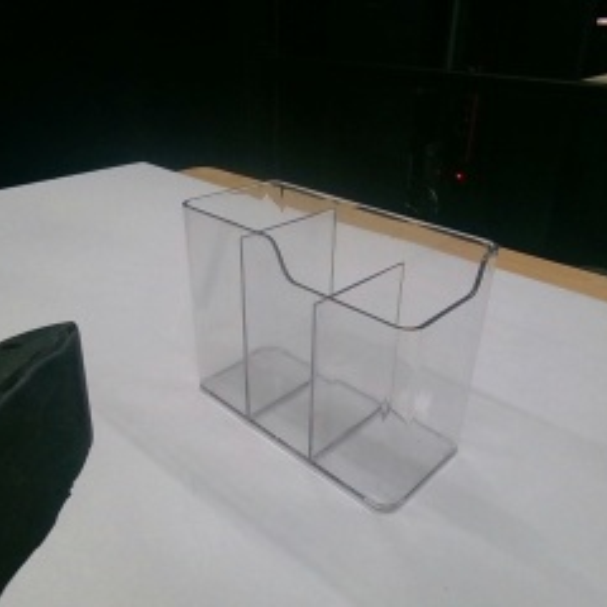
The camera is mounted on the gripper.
> How wide is the organizer, so I know how far to open the claw, in inches?
~5.2 inches.
> What's the camera depth reading for the organizer, in inches?
~7.9 inches.
